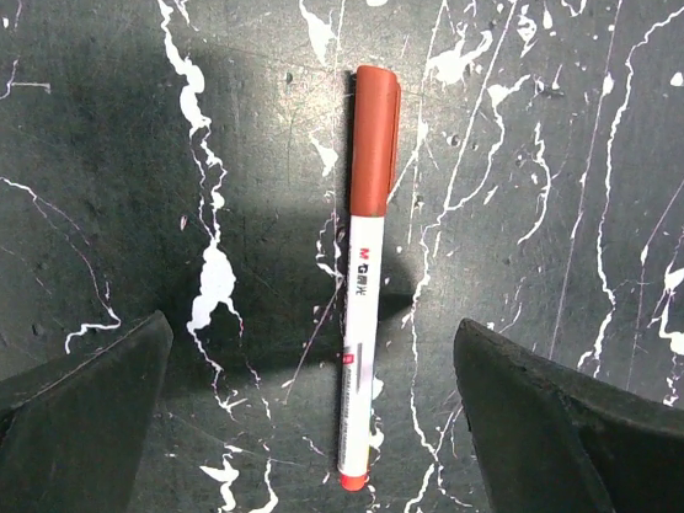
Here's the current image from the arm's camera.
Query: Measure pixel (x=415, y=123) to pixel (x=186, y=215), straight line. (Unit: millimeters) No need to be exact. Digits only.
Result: 75
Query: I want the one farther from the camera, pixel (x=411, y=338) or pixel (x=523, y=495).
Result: pixel (x=411, y=338)
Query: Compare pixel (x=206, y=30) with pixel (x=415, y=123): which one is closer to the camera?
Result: pixel (x=206, y=30)
